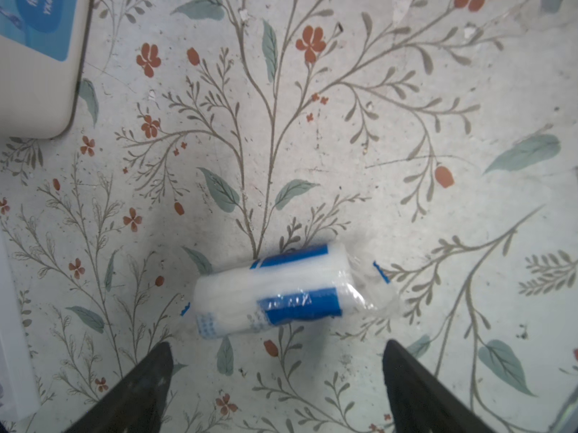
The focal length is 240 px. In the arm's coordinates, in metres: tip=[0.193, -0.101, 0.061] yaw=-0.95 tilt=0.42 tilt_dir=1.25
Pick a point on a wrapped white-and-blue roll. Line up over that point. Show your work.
Wrapped white-and-blue roll: at (267, 292)
Spot straight below the gripper: (287, 322)
Error right in the picture ≈ -0.010 m
Error up in the picture ≈ 0.012 m
Picture right, in the arm's axes = (cos(yaw), sin(yaw)) = (cos(-0.95), sin(-0.95)) = (0.582, -0.813)
Picture up, in the arm's axes = (-sin(yaw), cos(yaw)) = (0.813, 0.582)
Move = error right · picture right + error up · picture up = -0.010 · (0.582, -0.813) + 0.012 · (0.813, 0.582) = (0.004, 0.015) m
Goal = tip + move = (0.193, -0.101) + (0.004, 0.015) = (0.197, -0.086) m
Distance to move = √(0.004² + 0.015²) = 0.016 m
Lined up already (within 0.02 m)? 0.016 < 0.02, so yes
